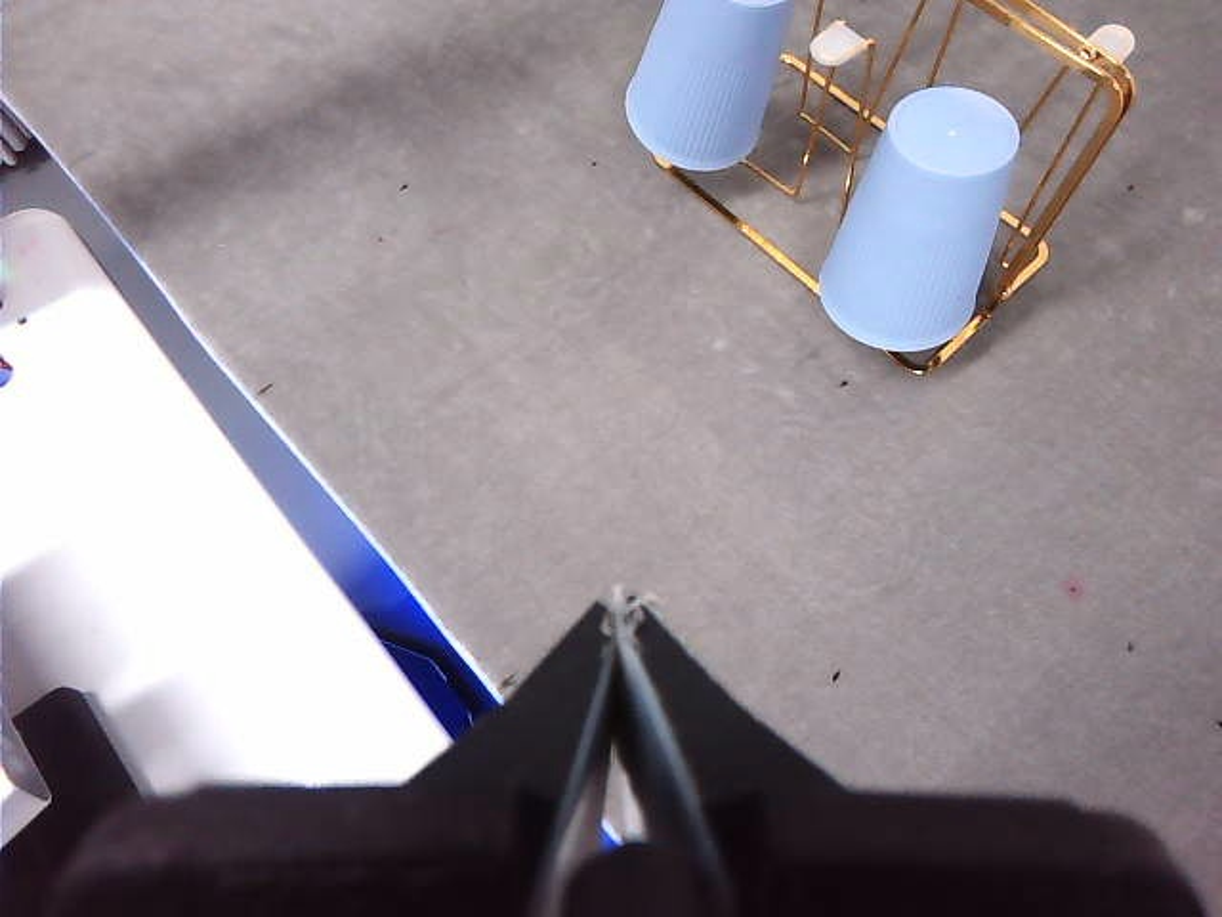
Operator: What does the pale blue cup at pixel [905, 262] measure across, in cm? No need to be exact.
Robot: 7 cm
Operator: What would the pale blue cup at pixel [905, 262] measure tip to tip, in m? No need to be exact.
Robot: 0.12 m
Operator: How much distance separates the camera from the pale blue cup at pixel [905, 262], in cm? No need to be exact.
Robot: 40 cm
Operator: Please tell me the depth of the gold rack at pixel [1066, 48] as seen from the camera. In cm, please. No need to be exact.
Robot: 37 cm
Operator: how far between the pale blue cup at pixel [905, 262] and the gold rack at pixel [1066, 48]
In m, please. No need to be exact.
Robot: 0.11 m
